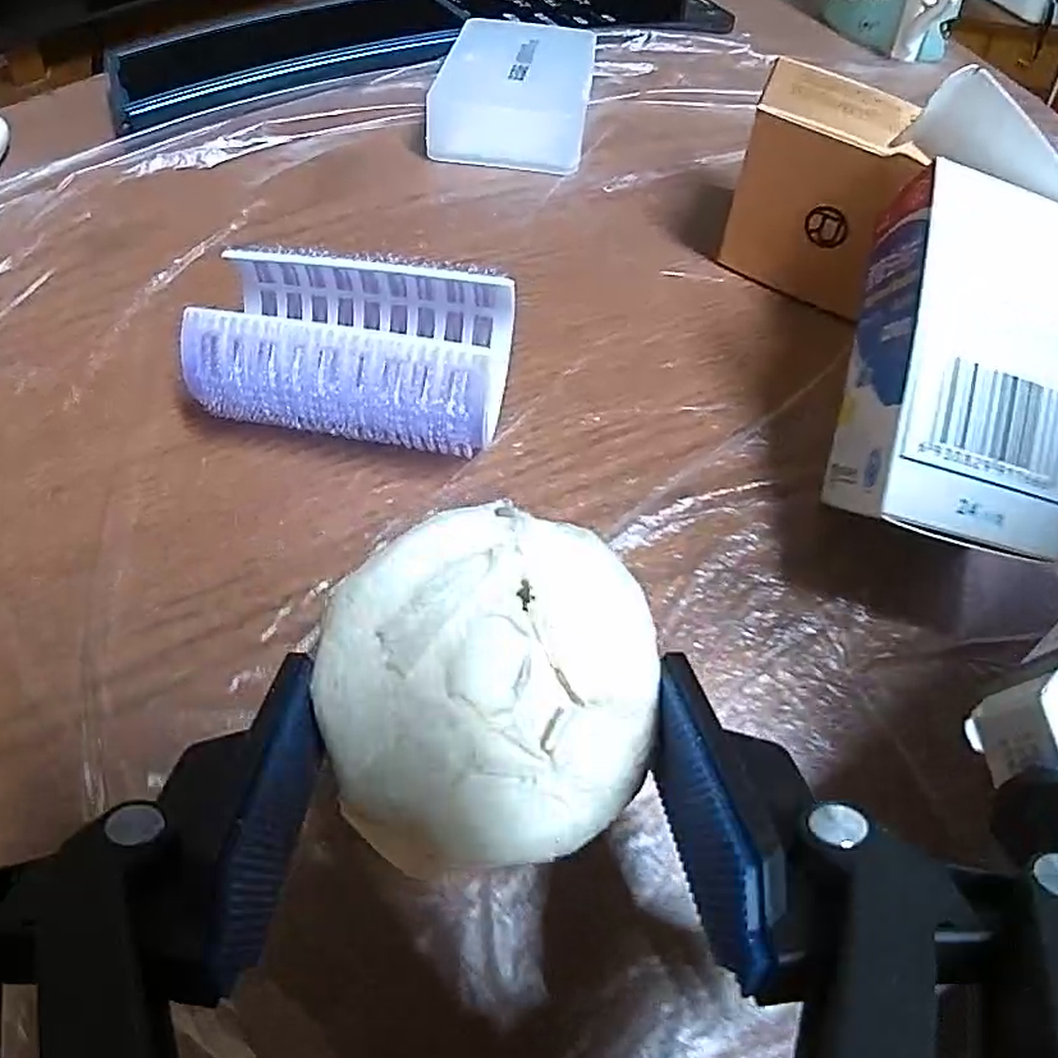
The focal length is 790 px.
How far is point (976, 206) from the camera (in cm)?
12.7
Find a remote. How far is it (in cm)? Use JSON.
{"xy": [592, 1], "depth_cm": 33.8}
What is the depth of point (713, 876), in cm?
8.0
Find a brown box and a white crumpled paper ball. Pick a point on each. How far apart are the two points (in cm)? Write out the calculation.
Brown box: pixel (823, 206), depth: about 19.4 cm
White crumpled paper ball: pixel (486, 686), depth: about 10.1 cm
Difference across the image: about 14.1 cm
Depth difference = 19.4 - 10.1 = 9.3 cm
Straight-line distance = sqrt(difference across the image^2 + depth difference^2) = sqrt(14.1^2 + 9.3^2) = 16.9 cm
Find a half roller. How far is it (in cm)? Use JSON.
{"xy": [349, 353], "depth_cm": 15.8}
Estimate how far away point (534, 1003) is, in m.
0.117
